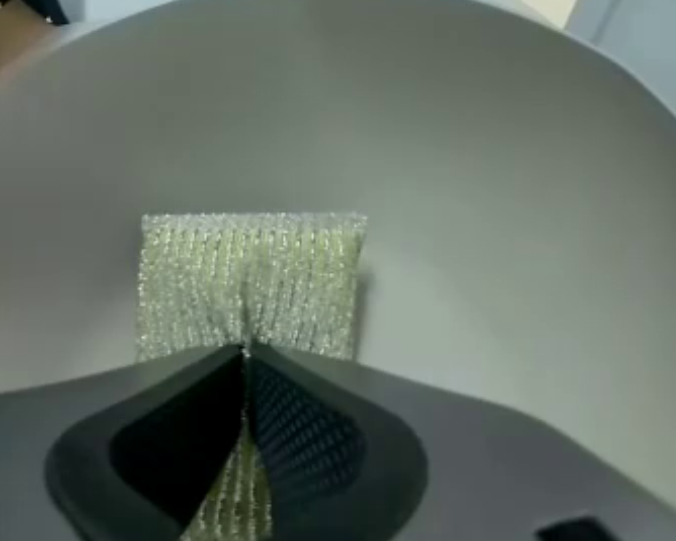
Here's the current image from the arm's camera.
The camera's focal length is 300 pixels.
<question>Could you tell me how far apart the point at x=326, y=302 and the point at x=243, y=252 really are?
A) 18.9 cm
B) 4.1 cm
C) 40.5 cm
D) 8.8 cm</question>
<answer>B</answer>
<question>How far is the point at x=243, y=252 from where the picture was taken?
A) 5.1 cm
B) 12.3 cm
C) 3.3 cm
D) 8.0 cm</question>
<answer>B</answer>
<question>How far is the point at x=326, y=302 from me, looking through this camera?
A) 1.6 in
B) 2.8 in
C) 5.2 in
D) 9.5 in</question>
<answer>C</answer>
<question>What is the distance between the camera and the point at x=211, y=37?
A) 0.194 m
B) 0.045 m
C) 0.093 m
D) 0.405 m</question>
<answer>C</answer>
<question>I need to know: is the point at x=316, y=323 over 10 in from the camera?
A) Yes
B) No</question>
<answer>B</answer>
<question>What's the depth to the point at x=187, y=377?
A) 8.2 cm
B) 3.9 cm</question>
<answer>A</answer>
